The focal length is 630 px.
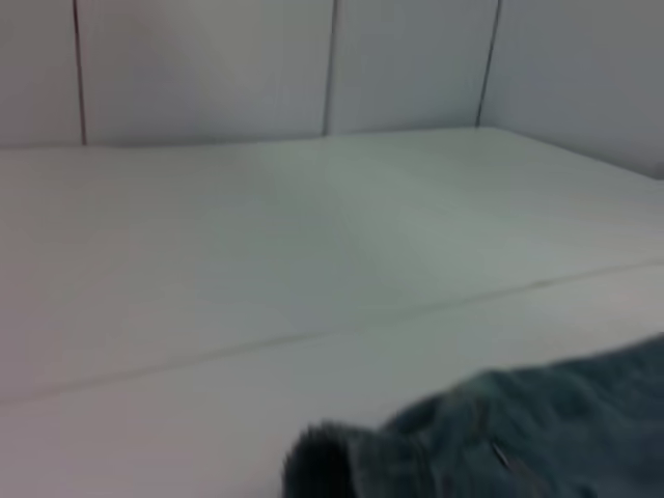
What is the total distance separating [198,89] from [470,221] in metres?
0.47

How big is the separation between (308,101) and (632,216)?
530 mm

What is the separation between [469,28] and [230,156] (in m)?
0.56

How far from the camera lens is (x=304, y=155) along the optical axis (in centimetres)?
98.7

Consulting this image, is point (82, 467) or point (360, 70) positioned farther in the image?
point (360, 70)

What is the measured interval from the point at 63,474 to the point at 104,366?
0.329 ft

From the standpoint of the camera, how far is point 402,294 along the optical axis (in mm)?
569

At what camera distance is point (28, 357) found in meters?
0.43

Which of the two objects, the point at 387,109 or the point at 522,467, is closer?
the point at 522,467

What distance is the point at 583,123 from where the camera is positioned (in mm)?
1135

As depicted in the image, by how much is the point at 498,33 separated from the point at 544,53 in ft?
0.38

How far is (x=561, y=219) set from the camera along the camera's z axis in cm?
79.9

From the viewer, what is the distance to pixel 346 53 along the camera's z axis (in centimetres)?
106.9

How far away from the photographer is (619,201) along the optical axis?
34.92 inches

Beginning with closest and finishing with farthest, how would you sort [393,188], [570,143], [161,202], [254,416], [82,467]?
[82,467] → [254,416] → [161,202] → [393,188] → [570,143]

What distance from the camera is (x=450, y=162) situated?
1019 mm

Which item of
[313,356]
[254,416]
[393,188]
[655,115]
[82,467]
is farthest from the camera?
[655,115]

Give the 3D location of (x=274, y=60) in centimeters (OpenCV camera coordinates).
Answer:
(-8.1, -30.5, 100.8)

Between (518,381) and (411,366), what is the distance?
7.6cm

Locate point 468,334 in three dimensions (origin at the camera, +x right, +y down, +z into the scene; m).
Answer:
(0.116, 0.067, 0.513)

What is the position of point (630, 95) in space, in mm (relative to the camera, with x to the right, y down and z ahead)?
(504, -259, 1055)

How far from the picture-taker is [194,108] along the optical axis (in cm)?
97.8
